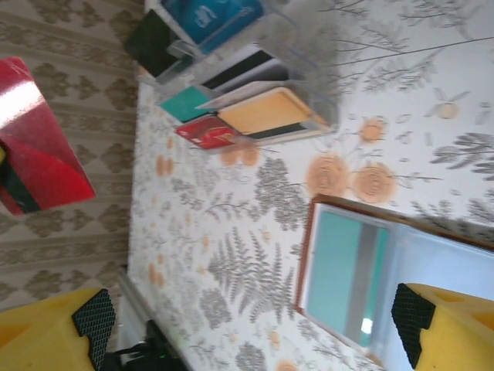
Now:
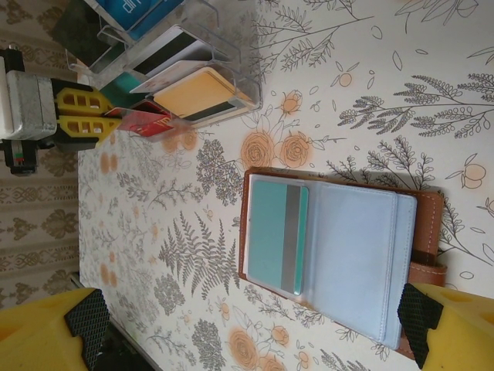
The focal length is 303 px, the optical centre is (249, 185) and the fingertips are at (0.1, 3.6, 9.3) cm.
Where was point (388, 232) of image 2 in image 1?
out of view
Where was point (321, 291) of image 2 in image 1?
[394, 350]
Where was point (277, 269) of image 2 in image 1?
[340, 312]
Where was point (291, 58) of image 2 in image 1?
[376, 79]
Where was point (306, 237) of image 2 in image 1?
[380, 284]
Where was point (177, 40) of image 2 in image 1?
[252, 58]
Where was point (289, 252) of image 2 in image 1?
[357, 297]
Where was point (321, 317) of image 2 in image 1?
out of view
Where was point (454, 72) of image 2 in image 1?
out of view
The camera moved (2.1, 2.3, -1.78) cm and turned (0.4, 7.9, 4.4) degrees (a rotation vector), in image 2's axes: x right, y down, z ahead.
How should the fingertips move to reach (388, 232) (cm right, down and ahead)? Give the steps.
In image 1: out of view, so can't triangulate
Depth by eye: about 18.3 cm
Right of the camera = (x - centre x) * depth / focal length = (388 - 249) * 18.3 / 303 = 8.4 cm
Down from the camera = (y - centre y) * depth / focal length = (232 - 185) * 18.3 / 303 = 2.8 cm
Offset = (right, down, depth) - fingertips = (8.4, 2.8, 18.3) - (0.1, 3.6, 9.3) = (8.3, -0.8, 9.0) cm
Between the fingers? no
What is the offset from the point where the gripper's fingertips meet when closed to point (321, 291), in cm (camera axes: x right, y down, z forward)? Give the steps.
In image 1: (394, 350)
Lens distortion: small
Without the rotation = (394, 350) rotated by (-0.4, -7.9, -4.4) degrees = (357, 334)
Disparity in y = 334 - 291 = 43 px
Pixels from centre = 334 - 185 = 149 px
Depth = (focal length * move down - pixels from centre * move ahead) / disparity = (303 * 2.3 - 149 * (-1.78)) / 43 = (696.9 - (-265.22)) / 43 = 962.12 / 43 = 22.4 cm
Right of the camera = (x - centre x) * depth / focal length = (321 - 249) * 22.4 / 303 = 5.3 cm
Down from the camera = (y - centre y) * depth / focal length = (291 - 185) * 22.4 / 303 = 7.8 cm
Offset = (right, down, depth) - fingertips = (5.3, 7.8, 22.4) - (0.1, 3.6, 9.3) = (5.2, 4.2, 13.1) cm
Between the fingers? no
